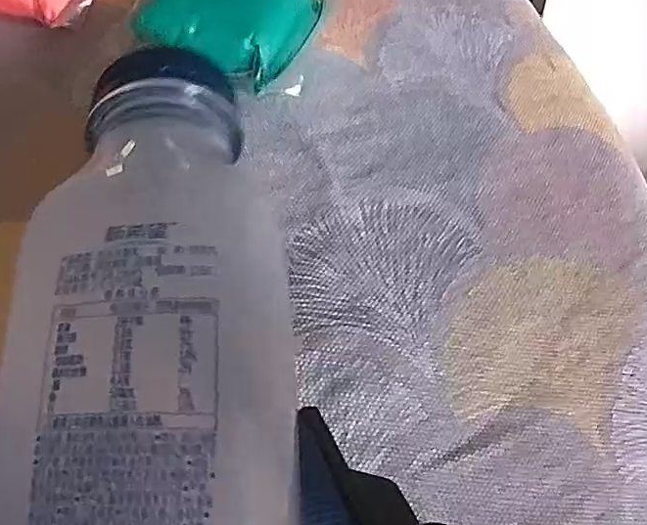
Input: Looking at this photo, what's the depth of point (495, 279)?
Output: Roughly 15.6 cm.
Input: From where the camera stands, is point (403, 368) or point (534, 118) closer?
Output: Point (403, 368).
Input: depth of point (57, 134)
Output: Roughly 17.7 cm.
Input: At what distance from the camera does point (215, 278) appear?
Output: Roughly 10.1 cm.
Input: Tell me how far into the scene point (640, 103) sits, measured from the camera.
Output: Roughly 71.7 cm.
Input: Along the viewing direction, how far away is point (447, 137)?
Output: Roughly 18.1 cm.
